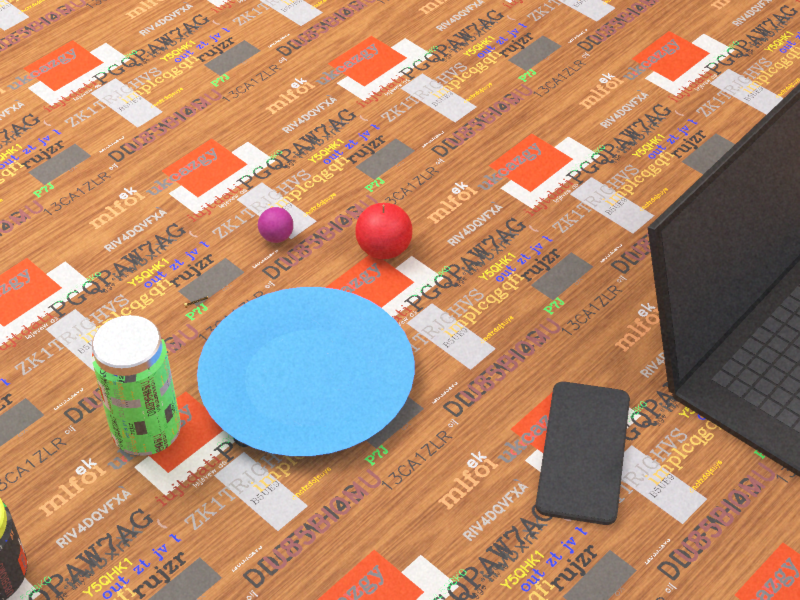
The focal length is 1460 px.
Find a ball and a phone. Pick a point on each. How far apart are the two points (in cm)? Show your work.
Ball: pixel (275, 224), depth ≈ 159.6 cm
Phone: pixel (583, 453), depth ≈ 142.2 cm
Offset in the image plane ≈ 39.2 cm
Depth offset = 159.6 − 142.2 = 17.4 cm
Distance = √(offset in the image plane² + depth offset²) = √(39.2² + 17.4²) = 42.9 cm
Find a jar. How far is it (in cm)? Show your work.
Location: (136, 385)
Edges: (101, 394), (171, 376)
Size in the image = √((171 − 101)² + (394 − 376)²) = 72 px
True size ≈ 6.7 cm
Depth = focal length × true size ÷ size in the image = 1460 × 6.7 ÷ 72 = 135.9 cm
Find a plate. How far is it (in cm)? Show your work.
Location: (305, 371)
Edges: (198, 371), (413, 371)
Size in the image = 413 − 198 = 215 px
True size ≈ 21.8 cm
Depth = focal length × true size ÷ size in the image = 1460 × 21.8 ÷ 215 = 148.0 cm
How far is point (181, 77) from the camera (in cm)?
181.6
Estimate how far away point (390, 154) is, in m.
1.720
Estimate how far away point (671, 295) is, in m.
1.400
